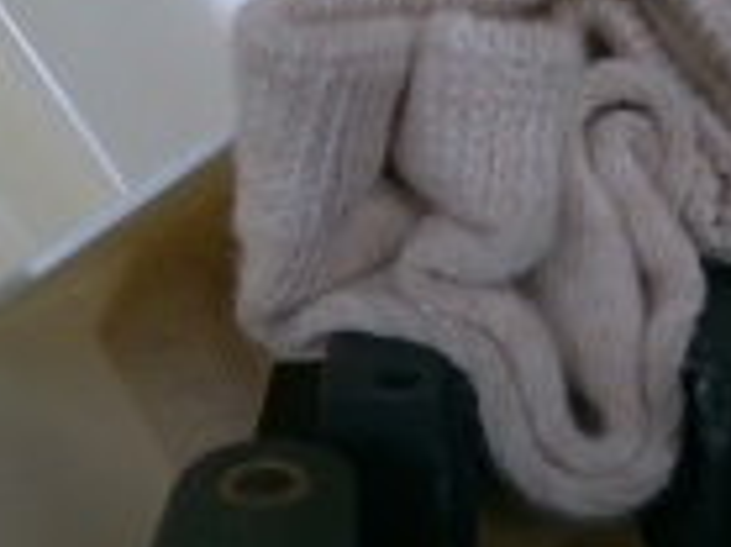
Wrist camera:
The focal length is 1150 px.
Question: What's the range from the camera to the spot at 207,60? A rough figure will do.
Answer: 131 mm

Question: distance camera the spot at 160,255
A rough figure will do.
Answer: 134 mm

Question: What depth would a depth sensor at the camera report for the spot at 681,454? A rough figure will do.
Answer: 80 mm

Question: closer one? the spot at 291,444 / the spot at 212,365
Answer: the spot at 291,444

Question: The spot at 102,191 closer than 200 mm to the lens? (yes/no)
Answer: yes

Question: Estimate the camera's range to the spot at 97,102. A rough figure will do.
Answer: 133 mm

